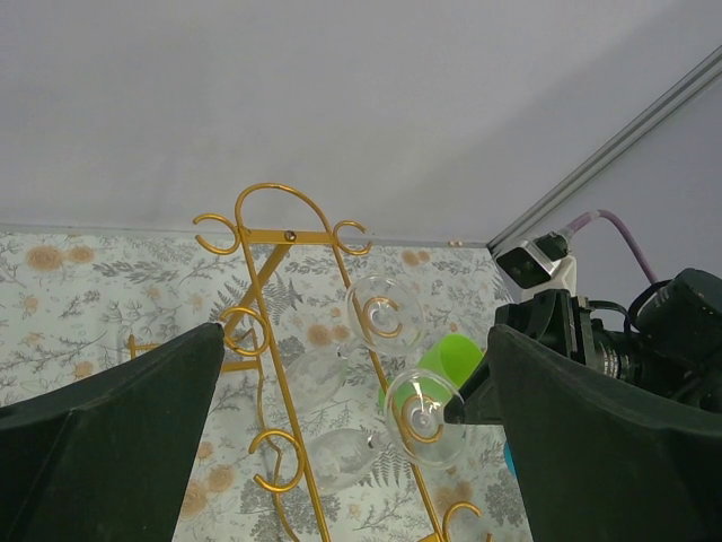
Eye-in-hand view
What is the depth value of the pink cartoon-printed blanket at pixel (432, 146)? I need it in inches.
No pink cartoon-printed blanket visible.
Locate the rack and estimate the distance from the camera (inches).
(290, 235), 13.3 inches
